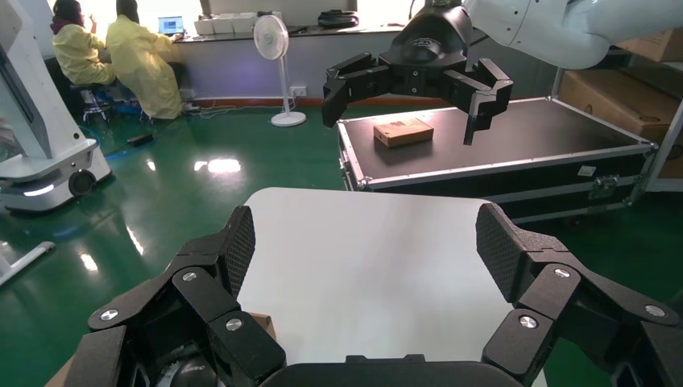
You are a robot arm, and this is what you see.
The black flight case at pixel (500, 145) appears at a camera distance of one hundred sixty-three centimetres.
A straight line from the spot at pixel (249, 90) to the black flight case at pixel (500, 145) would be two hundred ninety-two centimetres long.
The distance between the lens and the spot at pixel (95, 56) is three hundred thirty centimetres.
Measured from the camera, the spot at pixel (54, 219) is two hundred twenty centimetres away.
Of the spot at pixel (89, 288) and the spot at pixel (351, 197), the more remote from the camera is the spot at pixel (89, 288).
